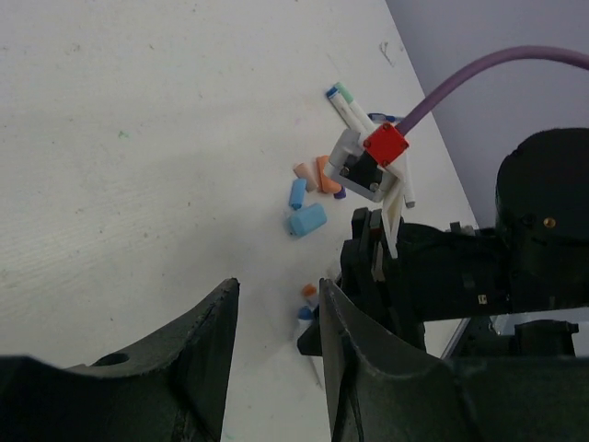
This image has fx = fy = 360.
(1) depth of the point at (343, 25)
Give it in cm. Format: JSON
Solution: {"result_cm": 53.1}
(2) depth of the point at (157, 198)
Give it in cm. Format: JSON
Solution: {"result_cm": 27.1}
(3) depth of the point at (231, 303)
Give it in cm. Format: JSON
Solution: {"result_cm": 12.5}
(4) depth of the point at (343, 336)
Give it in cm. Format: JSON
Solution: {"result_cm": 8.7}
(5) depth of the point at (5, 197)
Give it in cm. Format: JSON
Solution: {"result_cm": 20.7}
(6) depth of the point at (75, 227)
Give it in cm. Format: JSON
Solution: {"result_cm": 22.8}
